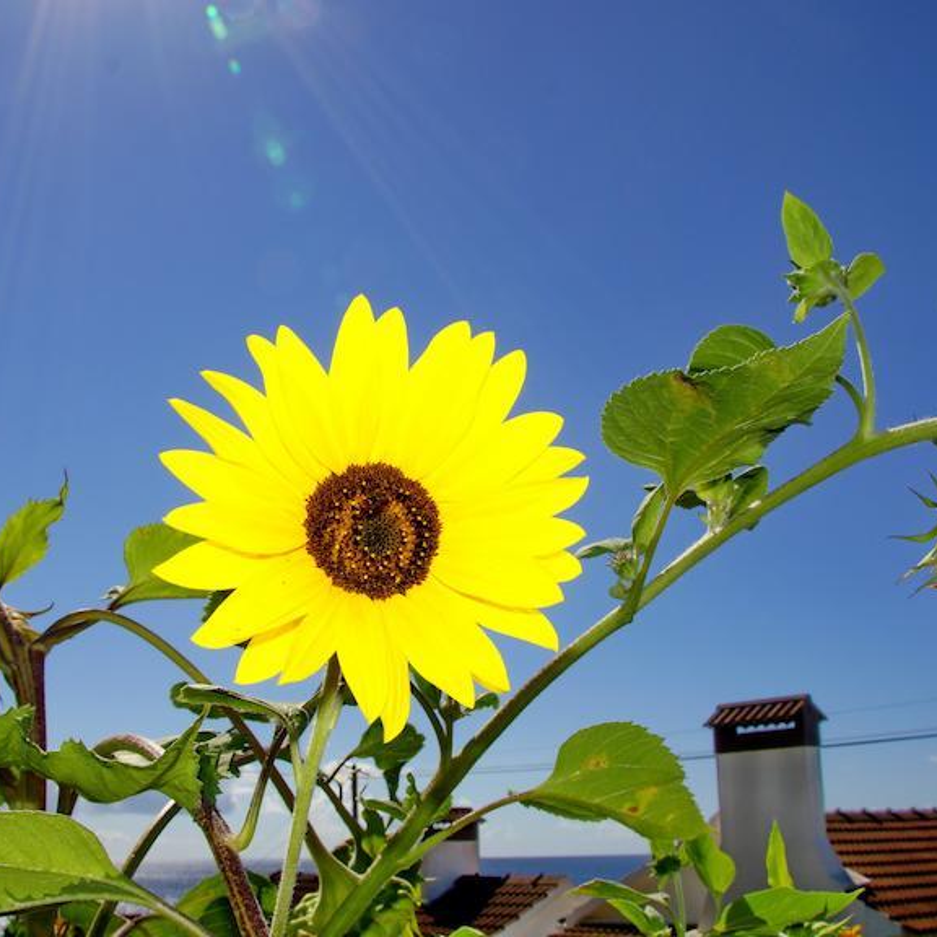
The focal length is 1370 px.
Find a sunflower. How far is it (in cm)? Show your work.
Pixel: (376, 514)
Endpoints: (163, 464), (579, 534)
Span in pixels = sqrt((579 - 163)^2 + (534 - 464)^2) = 422 px
Actual span: about 15.2 cm
Distance from the camera = focal length * actual span / span in pixels = 1370 * 15.2 / 422 = 49.3 cm
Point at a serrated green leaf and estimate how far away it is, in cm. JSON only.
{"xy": [56, 762], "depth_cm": 44.9}
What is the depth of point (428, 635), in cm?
49.0
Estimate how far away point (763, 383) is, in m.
0.478
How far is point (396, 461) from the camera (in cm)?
52.0
